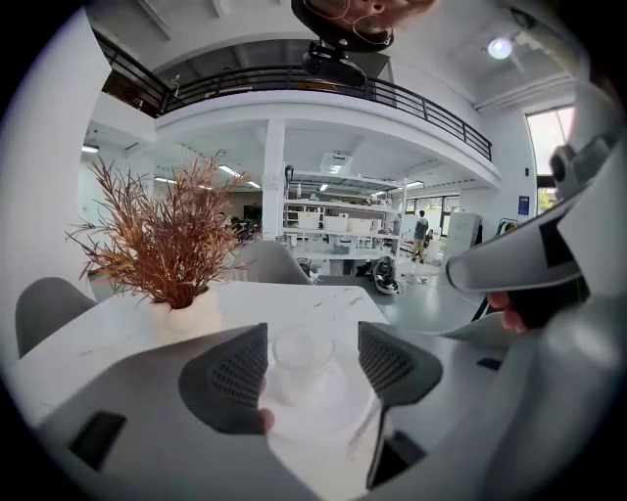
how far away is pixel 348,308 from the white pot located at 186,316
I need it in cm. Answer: 30.2 centimetres
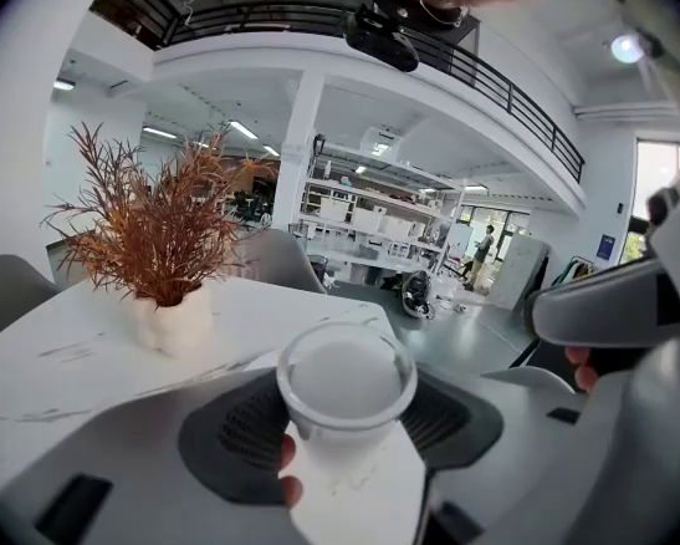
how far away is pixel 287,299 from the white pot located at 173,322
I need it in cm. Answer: 23.5 centimetres
